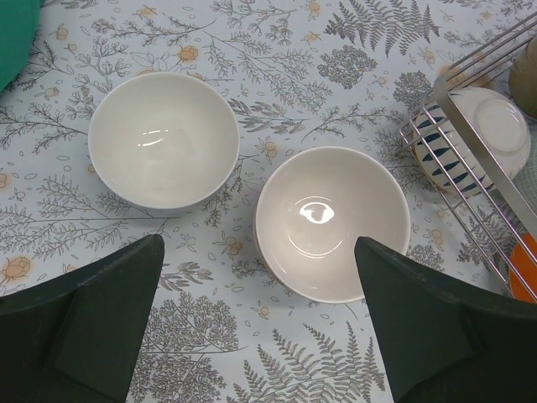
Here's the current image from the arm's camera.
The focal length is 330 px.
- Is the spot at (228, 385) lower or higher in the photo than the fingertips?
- Lower
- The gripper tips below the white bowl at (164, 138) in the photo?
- Yes
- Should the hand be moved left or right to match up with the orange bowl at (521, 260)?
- Right
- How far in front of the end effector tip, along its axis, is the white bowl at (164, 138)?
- 6.4 in
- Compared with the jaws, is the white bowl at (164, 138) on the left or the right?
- Left
